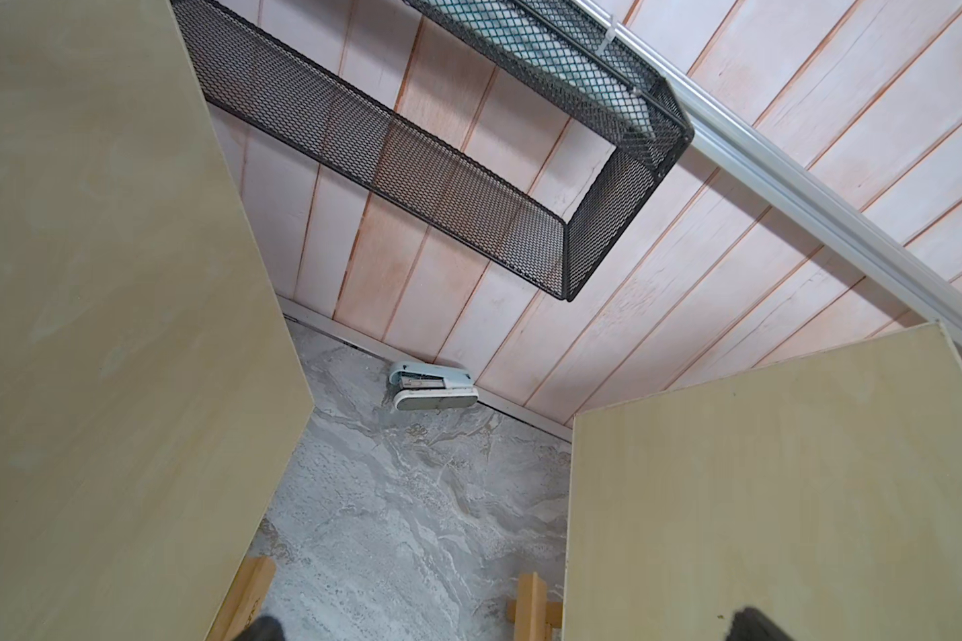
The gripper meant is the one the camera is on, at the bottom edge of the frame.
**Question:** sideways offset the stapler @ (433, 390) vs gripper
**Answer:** left by 8.5 cm

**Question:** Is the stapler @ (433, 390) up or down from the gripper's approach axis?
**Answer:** down

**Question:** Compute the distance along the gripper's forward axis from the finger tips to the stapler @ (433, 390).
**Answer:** 38.9 cm

